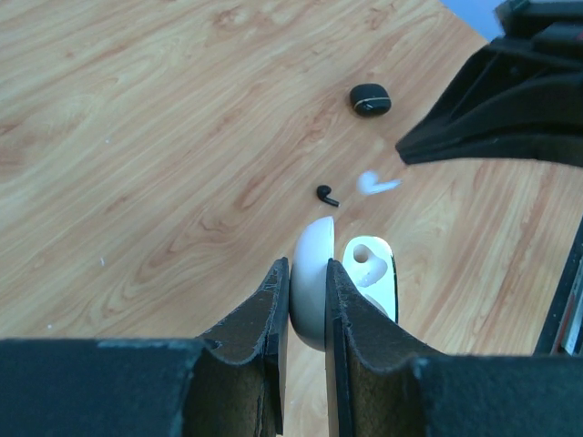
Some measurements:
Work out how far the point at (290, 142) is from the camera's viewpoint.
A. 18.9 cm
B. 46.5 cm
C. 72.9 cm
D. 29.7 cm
B
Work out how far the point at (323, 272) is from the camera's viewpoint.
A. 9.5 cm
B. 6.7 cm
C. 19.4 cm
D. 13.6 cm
D
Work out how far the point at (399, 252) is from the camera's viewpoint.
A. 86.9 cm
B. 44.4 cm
B
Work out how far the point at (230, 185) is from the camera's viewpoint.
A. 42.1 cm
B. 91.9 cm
A
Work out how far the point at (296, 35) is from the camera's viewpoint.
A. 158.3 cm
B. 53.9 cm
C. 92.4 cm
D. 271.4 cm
B
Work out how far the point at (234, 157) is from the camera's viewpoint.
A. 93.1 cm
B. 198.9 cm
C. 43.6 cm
C
